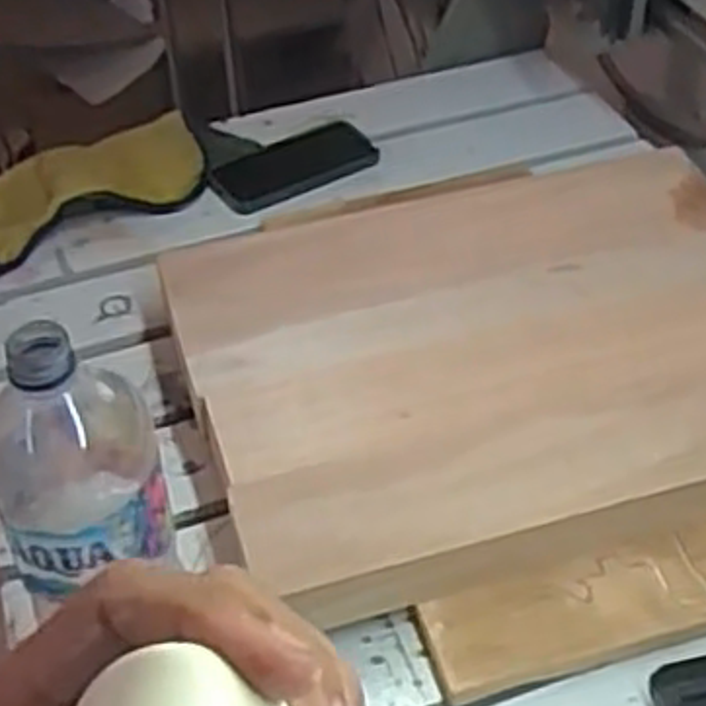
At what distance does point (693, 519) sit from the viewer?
80.9 centimetres

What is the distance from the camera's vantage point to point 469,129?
123.6 cm

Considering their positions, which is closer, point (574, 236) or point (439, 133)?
point (574, 236)

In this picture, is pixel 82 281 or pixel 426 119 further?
pixel 426 119

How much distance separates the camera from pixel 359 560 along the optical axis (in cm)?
75.1

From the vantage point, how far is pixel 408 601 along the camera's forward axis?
77.7 cm

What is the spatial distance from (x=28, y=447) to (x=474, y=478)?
302 millimetres

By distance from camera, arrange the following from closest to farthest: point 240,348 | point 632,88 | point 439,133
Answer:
point 240,348 → point 439,133 → point 632,88

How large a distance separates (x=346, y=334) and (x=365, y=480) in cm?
14.0

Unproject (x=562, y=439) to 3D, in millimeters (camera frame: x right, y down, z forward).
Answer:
(144, 58, 820)

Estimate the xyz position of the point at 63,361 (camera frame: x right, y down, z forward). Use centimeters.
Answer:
(-13.3, 0.3, 54.8)

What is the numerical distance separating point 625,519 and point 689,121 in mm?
678

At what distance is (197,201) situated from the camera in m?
1.14

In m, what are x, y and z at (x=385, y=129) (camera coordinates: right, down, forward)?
(0.033, -0.233, 1.223)

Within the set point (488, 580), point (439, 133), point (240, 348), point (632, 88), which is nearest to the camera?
point (488, 580)

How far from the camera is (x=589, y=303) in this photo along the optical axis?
920 millimetres

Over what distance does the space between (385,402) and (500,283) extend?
15.5cm

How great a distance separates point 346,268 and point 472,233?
114mm

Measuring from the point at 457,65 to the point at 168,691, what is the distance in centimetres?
114.0

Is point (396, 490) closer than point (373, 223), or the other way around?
point (396, 490)

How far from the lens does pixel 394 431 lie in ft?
2.71

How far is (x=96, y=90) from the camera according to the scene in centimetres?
207.1

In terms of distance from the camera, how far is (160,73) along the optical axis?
2072 millimetres
